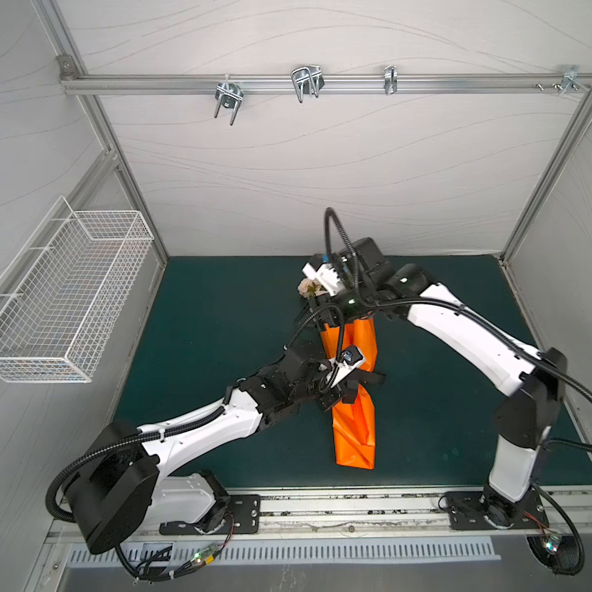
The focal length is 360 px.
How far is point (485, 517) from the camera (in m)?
0.746
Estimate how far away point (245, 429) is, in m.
0.561
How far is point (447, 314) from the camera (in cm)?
53.1
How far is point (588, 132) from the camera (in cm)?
91.4
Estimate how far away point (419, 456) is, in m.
0.829
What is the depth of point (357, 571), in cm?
69.6
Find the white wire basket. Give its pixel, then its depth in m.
(53, 314), 0.696 m
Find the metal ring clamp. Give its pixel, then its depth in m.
(390, 85), 0.798 m
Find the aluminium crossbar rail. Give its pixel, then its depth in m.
(72, 84), 0.787 m
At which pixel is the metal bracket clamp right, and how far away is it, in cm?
(570, 79), 78.3 cm
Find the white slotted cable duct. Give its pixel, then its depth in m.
(155, 556), 0.727 m
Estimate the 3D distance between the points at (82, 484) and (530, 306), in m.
1.228
